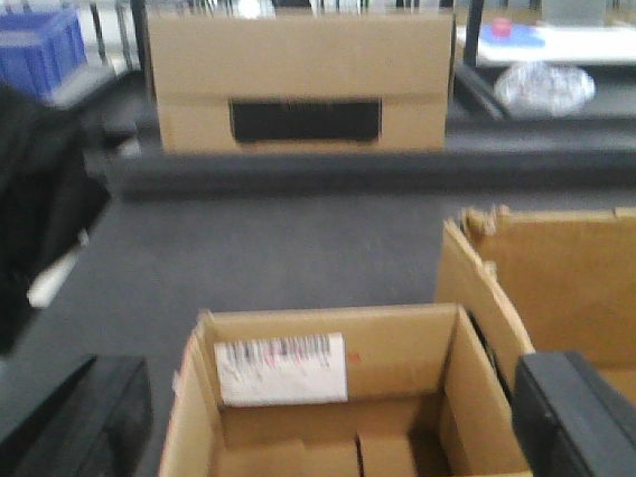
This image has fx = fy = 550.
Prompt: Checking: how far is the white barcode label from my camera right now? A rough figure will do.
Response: 420 mm

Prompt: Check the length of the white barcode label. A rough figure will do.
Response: 97 mm

